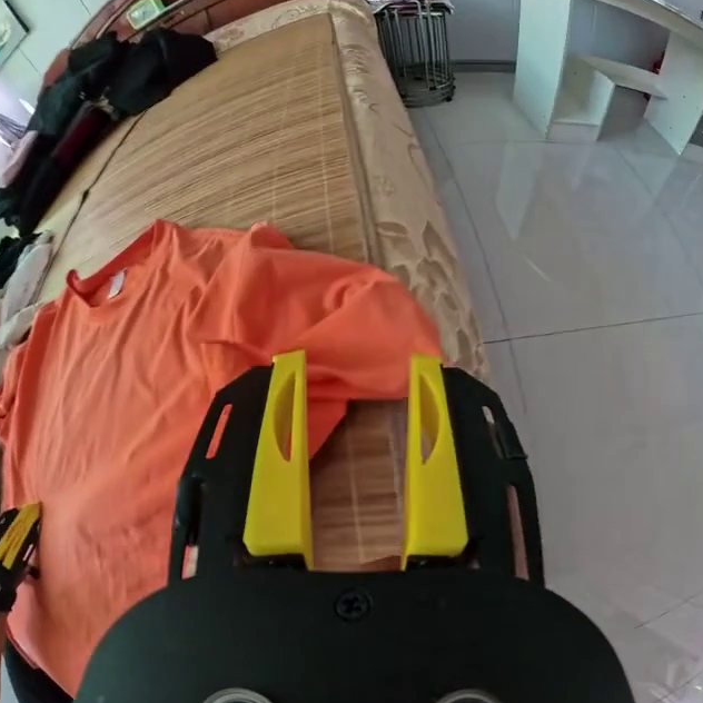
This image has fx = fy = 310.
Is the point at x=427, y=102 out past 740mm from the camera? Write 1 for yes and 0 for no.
1

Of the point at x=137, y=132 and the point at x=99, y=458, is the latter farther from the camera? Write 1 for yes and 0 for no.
0

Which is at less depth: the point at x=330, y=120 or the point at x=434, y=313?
The point at x=434, y=313.

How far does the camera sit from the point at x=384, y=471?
236mm.

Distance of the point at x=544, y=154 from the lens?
1142mm.

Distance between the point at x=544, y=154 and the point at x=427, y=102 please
721mm.

